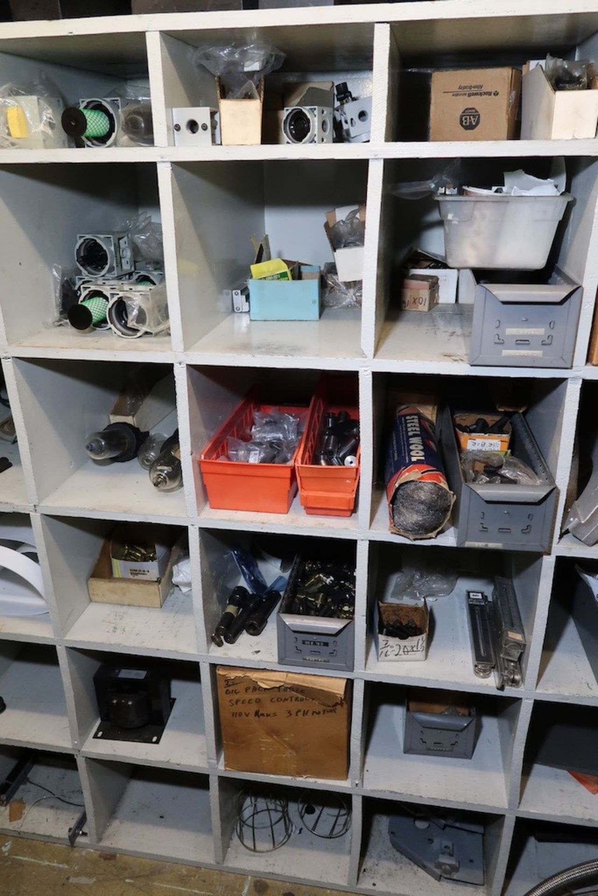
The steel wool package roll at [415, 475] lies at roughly 200 centimeters from the camera.
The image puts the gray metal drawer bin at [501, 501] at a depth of 195 centimeters.
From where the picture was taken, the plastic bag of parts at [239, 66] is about 199 centimeters away.
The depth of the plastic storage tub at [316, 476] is 210 centimeters.
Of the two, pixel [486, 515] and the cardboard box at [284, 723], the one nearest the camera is pixel [486, 515].
